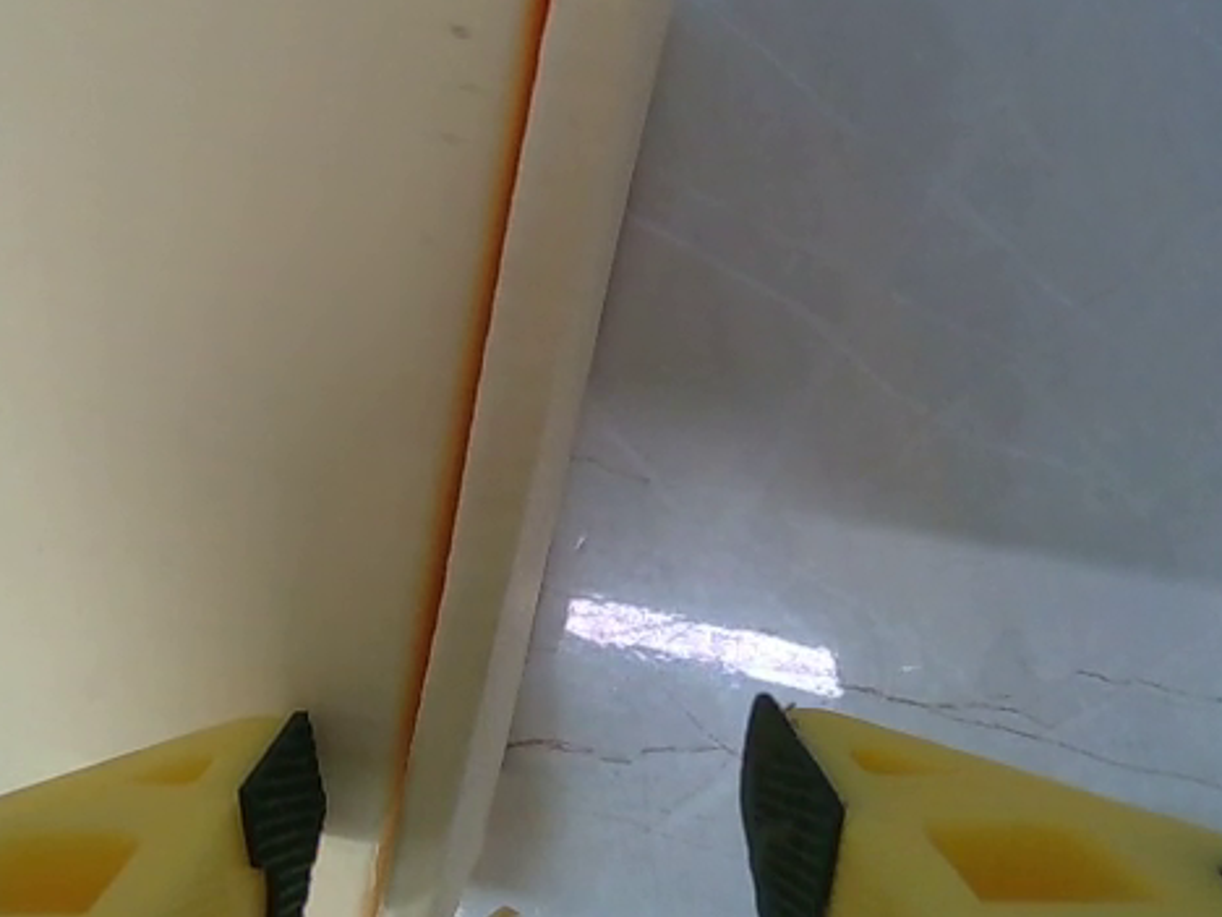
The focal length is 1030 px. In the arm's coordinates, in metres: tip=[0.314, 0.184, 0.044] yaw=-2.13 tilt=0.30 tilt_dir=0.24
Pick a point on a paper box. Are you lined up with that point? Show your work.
Paper box: pixel (82, 322)
Spot straight below the gripper: (589, 595)
Gap right in the image ~ -0.046 m
Gap up in the image ~ 0.038 m
Image right, in the arm's axes = (cos(yaw), sin(yaw)) = (cos(-2.13), sin(-2.13)) = (-0.531, -0.848)
Image up, in the arm's axes = (-sin(yaw), cos(yaw)) = (0.848, -0.531)
Move = gap right * image right + gap up * image up = -0.046 * (-0.531, -0.848) + 0.038 * (0.848, -0.531) = (0.057, 0.019) m
Goal = tip + move = (0.314, 0.184) + (0.057, 0.019) = (0.371, 0.203) m
Distance to move = sqrt(0.057**2 + 0.019**2) = 0.060 m
Lined up (within 0.02 m)? 0.060 >= 0.02, so no
